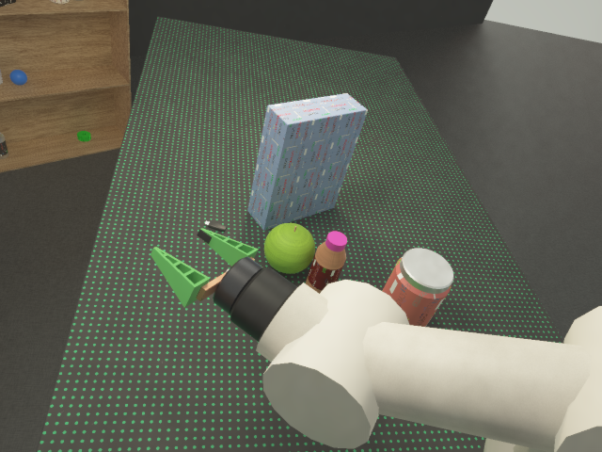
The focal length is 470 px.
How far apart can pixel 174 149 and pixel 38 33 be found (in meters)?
1.28

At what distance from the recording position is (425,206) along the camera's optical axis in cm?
98.5

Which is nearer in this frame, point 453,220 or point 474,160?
point 453,220

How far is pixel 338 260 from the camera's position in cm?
69.5

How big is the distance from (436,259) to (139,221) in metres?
0.48

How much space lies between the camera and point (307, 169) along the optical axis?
78.2 centimetres

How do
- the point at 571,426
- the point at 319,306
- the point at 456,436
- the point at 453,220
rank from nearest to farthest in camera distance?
1. the point at 571,426
2. the point at 319,306
3. the point at 456,436
4. the point at 453,220

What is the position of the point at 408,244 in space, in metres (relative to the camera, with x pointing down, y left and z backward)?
(0.034, -0.203, -0.885)

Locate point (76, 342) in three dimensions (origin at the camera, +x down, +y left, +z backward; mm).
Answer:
(149, 287, -602)

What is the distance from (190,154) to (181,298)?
56.5 centimetres

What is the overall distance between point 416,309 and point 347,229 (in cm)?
23.7

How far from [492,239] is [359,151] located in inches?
13.76

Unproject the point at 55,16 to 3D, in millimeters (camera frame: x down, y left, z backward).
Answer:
(-801, 938, -1799)

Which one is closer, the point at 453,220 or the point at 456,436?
the point at 456,436

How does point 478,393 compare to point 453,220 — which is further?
point 453,220

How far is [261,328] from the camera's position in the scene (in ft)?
1.43

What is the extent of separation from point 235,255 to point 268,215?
11.69 inches

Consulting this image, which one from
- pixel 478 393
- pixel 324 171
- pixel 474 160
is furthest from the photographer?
pixel 474 160

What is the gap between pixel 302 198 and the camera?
829 millimetres

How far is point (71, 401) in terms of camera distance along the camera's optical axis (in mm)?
548

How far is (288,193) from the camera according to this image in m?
0.80

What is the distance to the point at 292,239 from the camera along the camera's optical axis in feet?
2.36

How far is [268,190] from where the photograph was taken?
77.6cm
